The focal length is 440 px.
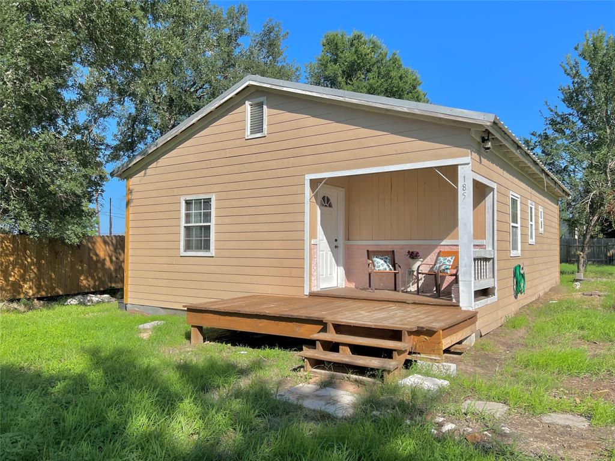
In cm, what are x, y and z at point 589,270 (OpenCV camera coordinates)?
(1301, 184, 2039)

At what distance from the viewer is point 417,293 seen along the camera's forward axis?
7730mm

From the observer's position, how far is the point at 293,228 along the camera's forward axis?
25.1 feet

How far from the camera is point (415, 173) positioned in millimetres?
8203

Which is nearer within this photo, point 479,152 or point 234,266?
point 479,152

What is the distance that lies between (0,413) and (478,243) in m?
7.15

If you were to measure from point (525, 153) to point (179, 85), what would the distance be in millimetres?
12906

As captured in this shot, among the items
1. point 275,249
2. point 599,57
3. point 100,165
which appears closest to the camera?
point 275,249

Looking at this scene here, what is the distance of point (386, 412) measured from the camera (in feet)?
11.8

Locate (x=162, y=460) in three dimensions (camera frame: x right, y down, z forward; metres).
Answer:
(-0.91, 1.44, 2.77)

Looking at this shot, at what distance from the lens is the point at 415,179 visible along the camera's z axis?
8.21 metres

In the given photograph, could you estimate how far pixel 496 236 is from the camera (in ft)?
23.7

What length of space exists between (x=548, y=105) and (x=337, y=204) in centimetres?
1736

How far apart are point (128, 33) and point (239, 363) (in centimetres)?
853

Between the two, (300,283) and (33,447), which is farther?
(300,283)

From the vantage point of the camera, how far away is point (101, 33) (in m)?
9.92

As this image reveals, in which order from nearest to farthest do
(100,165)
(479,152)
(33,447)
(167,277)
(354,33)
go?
(33,447) → (479,152) → (167,277) → (100,165) → (354,33)

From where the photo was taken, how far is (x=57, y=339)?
647cm

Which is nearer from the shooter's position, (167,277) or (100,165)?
(167,277)

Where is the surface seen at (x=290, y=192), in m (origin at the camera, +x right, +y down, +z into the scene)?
(-0.30, -0.66, 7.74)

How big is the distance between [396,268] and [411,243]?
544 mm

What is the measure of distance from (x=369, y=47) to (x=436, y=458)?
24.7 metres

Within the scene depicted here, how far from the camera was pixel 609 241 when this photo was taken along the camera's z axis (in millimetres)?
25766
